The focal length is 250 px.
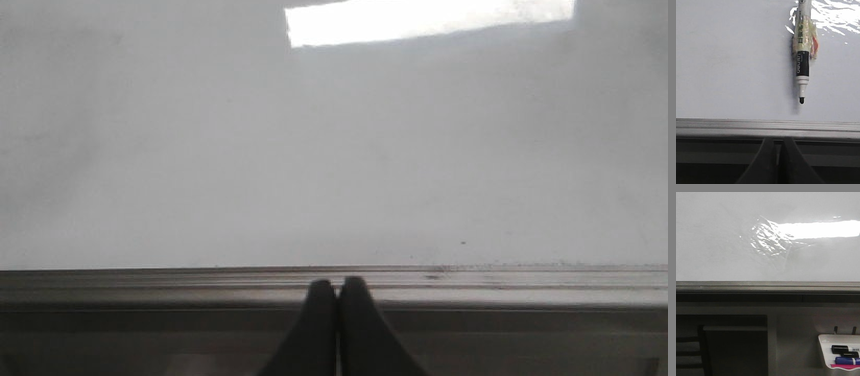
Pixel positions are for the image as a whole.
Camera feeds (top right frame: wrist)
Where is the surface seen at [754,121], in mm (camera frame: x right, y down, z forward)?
(-15, 33, 280)

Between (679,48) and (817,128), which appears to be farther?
(679,48)

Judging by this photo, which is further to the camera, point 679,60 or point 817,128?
point 679,60

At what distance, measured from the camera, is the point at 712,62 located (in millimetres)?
295

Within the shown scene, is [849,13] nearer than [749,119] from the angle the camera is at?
No

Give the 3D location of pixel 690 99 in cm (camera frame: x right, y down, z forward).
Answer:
(-8.8, 0.9, 28.7)

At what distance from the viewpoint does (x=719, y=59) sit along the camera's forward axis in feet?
0.969

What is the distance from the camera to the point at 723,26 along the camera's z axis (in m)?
0.304

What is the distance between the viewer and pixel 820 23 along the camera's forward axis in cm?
30.3

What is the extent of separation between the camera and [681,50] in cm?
29.9

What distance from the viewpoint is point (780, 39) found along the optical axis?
11.80 inches

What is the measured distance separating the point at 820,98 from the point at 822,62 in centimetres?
4.5

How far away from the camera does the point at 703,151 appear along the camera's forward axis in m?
0.283

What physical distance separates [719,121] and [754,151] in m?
0.050

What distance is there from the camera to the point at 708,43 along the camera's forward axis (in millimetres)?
300

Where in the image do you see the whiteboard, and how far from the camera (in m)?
[692,49], 0.298 m

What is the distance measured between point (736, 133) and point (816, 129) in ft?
0.288

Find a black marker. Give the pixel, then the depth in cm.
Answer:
(803, 39), 27.2 cm

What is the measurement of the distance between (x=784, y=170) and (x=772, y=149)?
0.012 meters
